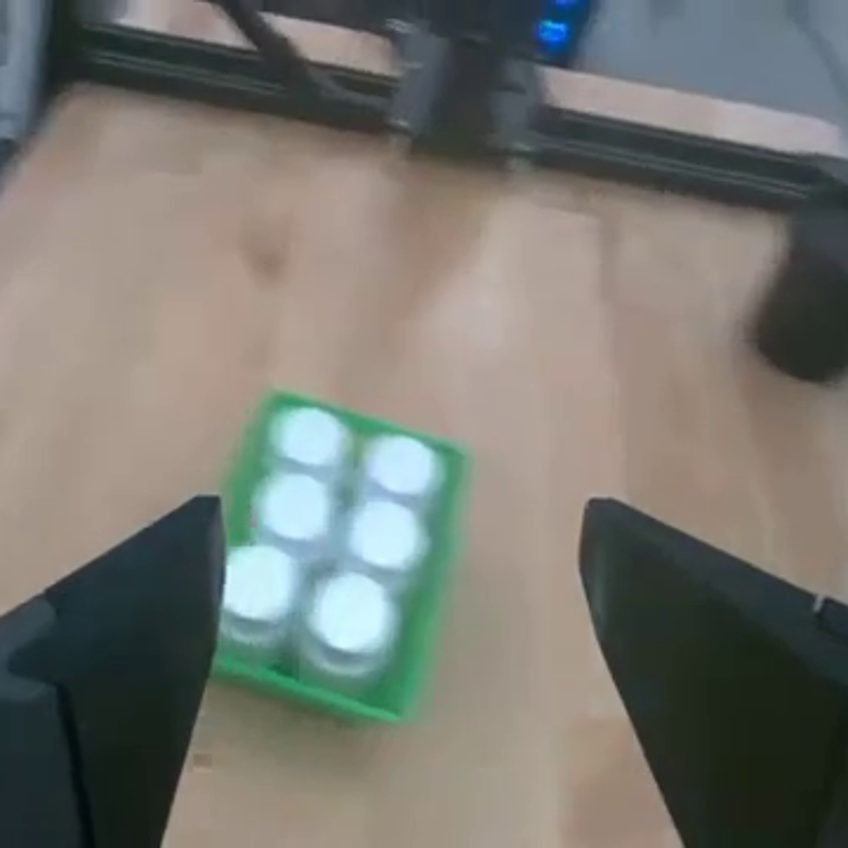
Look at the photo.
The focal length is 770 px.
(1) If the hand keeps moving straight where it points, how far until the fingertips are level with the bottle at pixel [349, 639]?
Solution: 172 millimeters.
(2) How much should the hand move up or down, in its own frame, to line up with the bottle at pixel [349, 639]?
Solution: Down 142 millimeters.
